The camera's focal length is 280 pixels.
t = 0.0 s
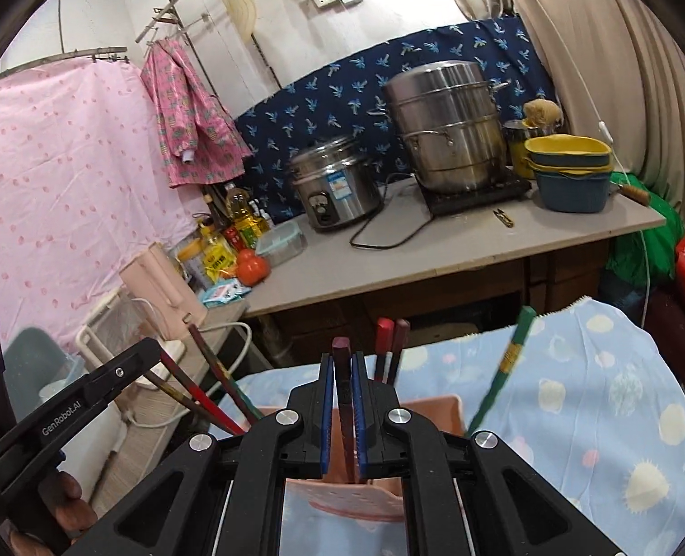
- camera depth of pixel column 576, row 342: 261 millimetres.
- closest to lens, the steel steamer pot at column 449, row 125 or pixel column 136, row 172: The steel steamer pot at column 449, row 125.
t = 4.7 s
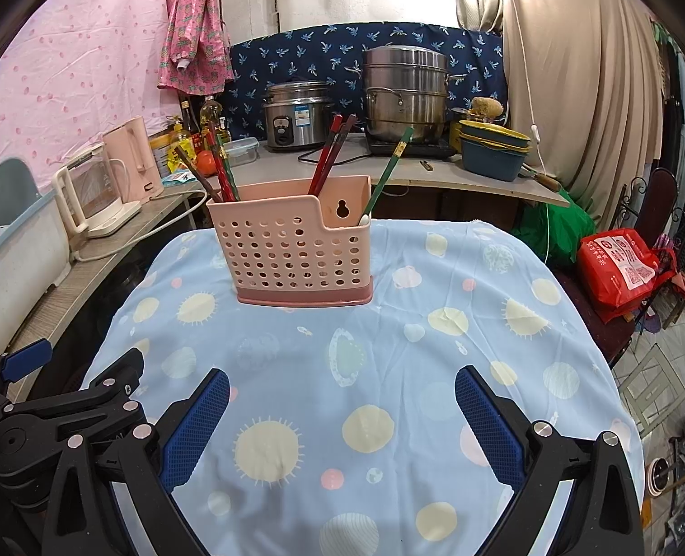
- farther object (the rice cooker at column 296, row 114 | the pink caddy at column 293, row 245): The rice cooker.
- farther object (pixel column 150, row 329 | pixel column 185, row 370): Pixel column 150, row 329.
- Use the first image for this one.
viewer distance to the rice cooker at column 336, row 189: 762 millimetres.
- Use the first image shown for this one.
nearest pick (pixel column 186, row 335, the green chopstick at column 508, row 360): The green chopstick at column 508, row 360.
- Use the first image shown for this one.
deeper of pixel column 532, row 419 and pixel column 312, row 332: Pixel column 312, row 332.
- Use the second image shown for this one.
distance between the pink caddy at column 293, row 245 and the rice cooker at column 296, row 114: 733 millimetres.
